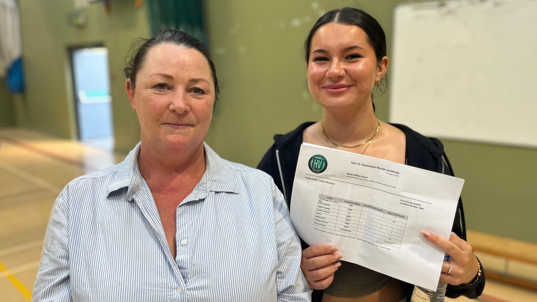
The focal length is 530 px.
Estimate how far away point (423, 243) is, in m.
0.891
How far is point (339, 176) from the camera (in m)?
0.925
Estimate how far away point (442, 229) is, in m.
0.877
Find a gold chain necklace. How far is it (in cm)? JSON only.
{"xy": [359, 145], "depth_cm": 107.6}
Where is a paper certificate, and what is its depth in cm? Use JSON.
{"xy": [374, 210], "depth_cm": 91.4}
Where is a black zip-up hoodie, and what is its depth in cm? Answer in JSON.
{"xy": [415, 157], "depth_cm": 102.1}
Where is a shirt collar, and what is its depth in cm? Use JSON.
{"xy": [207, 182], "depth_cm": 93.4}
